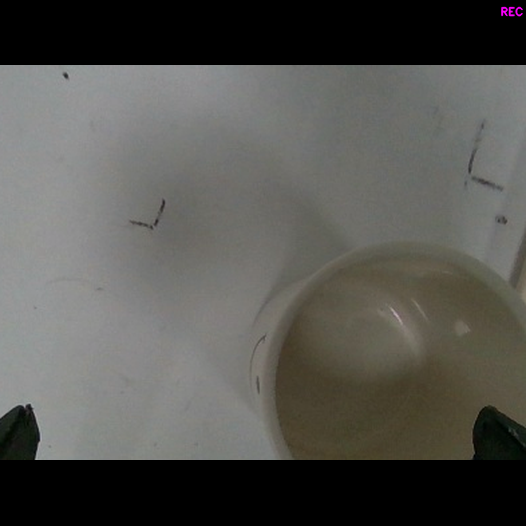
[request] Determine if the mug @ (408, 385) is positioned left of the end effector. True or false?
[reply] False
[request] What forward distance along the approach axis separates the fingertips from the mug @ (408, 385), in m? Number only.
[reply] 0.116
